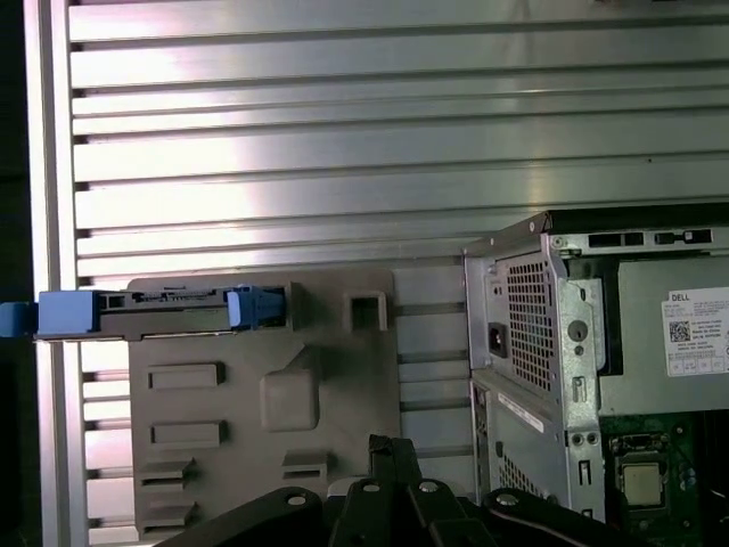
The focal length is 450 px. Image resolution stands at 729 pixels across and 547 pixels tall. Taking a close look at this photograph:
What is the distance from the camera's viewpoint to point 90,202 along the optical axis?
14.78 inches

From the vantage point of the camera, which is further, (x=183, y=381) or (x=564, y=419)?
(x=183, y=381)

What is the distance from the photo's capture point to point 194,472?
1.185 feet

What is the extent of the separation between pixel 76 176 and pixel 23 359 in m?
1.076

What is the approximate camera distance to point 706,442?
358 millimetres

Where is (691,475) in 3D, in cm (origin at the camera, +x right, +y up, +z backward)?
(26.2, -15.7, -35.7)

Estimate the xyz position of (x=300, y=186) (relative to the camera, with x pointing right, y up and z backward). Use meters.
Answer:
(-0.055, 0.078, -0.379)

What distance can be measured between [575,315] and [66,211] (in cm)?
39.2

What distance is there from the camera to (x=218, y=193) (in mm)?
378

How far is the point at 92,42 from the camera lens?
38.1 cm

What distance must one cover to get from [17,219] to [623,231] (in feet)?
4.726

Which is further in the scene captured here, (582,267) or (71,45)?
(71,45)

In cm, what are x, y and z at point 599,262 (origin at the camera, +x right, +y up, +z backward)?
(11.0, 0.8, -21.0)

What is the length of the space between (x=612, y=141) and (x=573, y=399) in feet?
0.916

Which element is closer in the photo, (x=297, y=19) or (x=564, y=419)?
(x=564, y=419)

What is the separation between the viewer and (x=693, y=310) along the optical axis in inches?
8.74

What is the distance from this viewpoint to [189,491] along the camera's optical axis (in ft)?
1.182

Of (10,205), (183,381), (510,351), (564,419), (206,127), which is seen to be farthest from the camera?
(10,205)

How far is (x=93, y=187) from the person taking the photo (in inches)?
14.87

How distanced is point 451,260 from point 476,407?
0.396 feet

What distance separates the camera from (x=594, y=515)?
203mm

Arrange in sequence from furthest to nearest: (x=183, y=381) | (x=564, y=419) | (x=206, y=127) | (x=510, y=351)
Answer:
(x=206, y=127) > (x=183, y=381) > (x=510, y=351) > (x=564, y=419)

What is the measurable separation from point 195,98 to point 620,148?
36.8cm
